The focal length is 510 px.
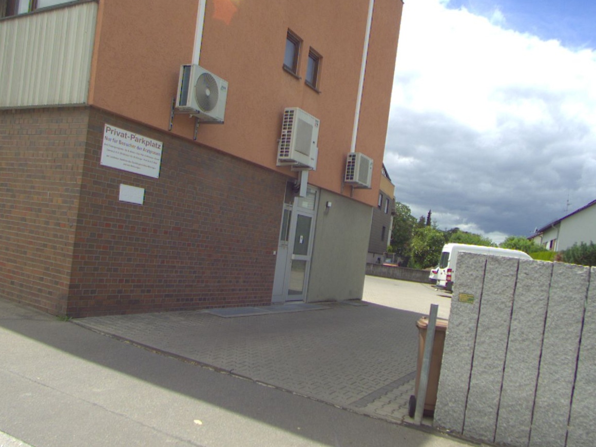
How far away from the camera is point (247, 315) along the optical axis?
988cm

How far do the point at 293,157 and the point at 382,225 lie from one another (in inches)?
1830

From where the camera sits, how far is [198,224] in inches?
370

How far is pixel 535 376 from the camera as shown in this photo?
4278 mm

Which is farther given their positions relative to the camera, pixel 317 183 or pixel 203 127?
pixel 317 183

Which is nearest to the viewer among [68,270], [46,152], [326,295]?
[68,270]

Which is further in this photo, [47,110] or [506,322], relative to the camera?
[47,110]

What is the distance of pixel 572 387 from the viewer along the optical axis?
163 inches

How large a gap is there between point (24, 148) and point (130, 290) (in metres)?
2.73

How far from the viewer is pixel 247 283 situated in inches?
431

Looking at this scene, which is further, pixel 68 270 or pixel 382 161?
pixel 382 161

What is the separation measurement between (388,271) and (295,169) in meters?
27.9

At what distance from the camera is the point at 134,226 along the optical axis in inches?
319

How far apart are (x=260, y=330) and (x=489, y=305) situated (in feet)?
15.9

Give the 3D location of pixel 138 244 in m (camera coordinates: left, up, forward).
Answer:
(2.60, -0.33, 8.18)

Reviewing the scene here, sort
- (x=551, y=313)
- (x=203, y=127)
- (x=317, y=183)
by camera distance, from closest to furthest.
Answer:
(x=551, y=313) → (x=203, y=127) → (x=317, y=183)

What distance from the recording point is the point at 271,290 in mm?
11809

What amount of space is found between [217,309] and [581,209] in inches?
2048

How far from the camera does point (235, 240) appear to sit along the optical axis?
34.4 feet

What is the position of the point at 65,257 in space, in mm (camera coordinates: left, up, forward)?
(3369, -484, 7209)

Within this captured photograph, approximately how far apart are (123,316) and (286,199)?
5234 mm

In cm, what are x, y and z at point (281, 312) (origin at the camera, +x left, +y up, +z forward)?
(38, -188, 1106)

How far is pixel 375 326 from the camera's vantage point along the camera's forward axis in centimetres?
1097
